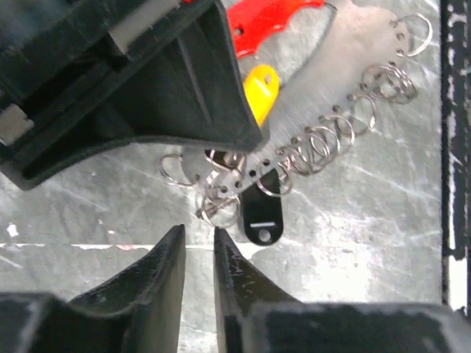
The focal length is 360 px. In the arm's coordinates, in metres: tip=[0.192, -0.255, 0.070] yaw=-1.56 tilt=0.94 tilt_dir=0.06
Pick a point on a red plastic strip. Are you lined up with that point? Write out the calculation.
Red plastic strip: pixel (262, 13)
Going straight down, the gripper lands at: (209, 226)
Offset right in the picture ≈ 0.028 m
Offset up in the picture ≈ 0.123 m
Picture right, in the arm's axes = (cos(yaw), sin(yaw)) = (cos(-1.56), sin(-1.56)) = (0.011, -1.000)
Picture up, in the arm's axes = (-sin(yaw), cos(yaw)) = (1.000, 0.011)
Move = offset right × picture right + offset up × picture up = 0.028 × (0.011, -1.000) + 0.123 × (1.000, 0.011) = (0.123, -0.027) m
Goal = tip + move = (0.192, -0.255) + (0.123, -0.027) = (0.315, -0.282) m
Distance to move = √(0.123² + (-0.027)²) = 0.126 m
Lined up (within 0.02 m)? 0.126 ≥ 0.02, so no
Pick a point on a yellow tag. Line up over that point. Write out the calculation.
Yellow tag: pixel (262, 83)
Going straight down, the gripper lands at: (209, 226)
Offset right in the picture ≈ 0.028 m
Offset up in the picture ≈ 0.077 m
Picture right, in the arm's axes = (cos(yaw), sin(yaw)) = (cos(-1.56), sin(-1.56)) = (0.011, -1.000)
Picture up, in the arm's axes = (-sin(yaw), cos(yaw)) = (1.000, 0.011)
Move = offset right × picture right + offset up × picture up = 0.028 × (0.011, -1.000) + 0.077 × (1.000, 0.011) = (0.077, -0.027) m
Goal = tip + move = (0.192, -0.255) + (0.077, -0.027) = (0.269, -0.282) m
Distance to move = √(0.077² + (-0.027)²) = 0.082 m
Lined up to begin with (within 0.02 m)? 0.082 ≥ 0.02, so no
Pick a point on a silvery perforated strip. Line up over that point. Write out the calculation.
Silvery perforated strip: pixel (363, 41)
Going straight down, the gripper lands at: (209, 226)
Offset right in the picture ≈ 0.089 m
Offset up in the picture ≈ 0.110 m
Picture right, in the arm's axes = (cos(yaw), sin(yaw)) = (cos(-1.56), sin(-1.56)) = (0.011, -1.000)
Picture up, in the arm's axes = (-sin(yaw), cos(yaw)) = (1.000, 0.011)
Move = offset right × picture right + offset up × picture up = 0.089 × (0.011, -1.000) + 0.110 × (1.000, 0.011) = (0.111, -0.088) m
Goal = tip + move = (0.192, -0.255) + (0.111, -0.088) = (0.303, -0.343) m
Distance to move = √(0.111² + (-0.088)²) = 0.142 m
Lined up to begin with (within 0.02 m)? 0.142 ≥ 0.02, so no
